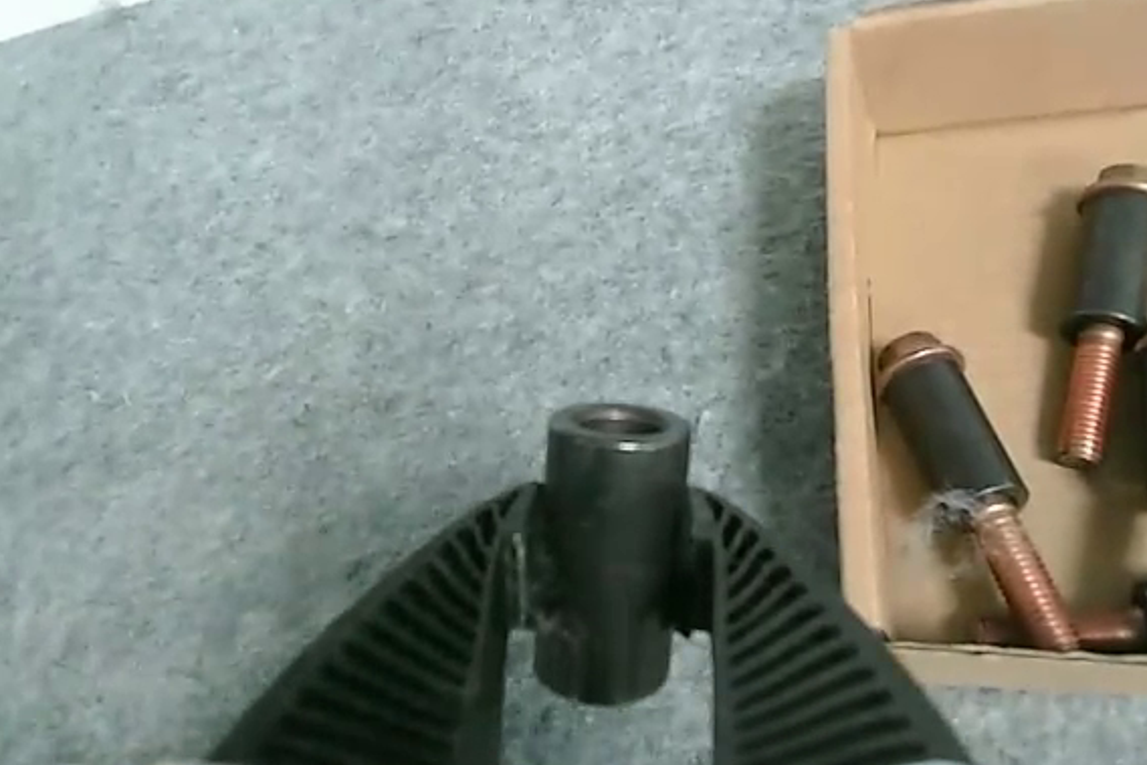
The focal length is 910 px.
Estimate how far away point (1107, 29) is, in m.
0.221
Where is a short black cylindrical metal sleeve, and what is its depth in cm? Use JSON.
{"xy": [616, 463], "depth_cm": 11.8}
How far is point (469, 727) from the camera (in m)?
0.086
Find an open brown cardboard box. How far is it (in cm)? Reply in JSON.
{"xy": [855, 319], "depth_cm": 18.3}
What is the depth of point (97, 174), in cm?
33.3
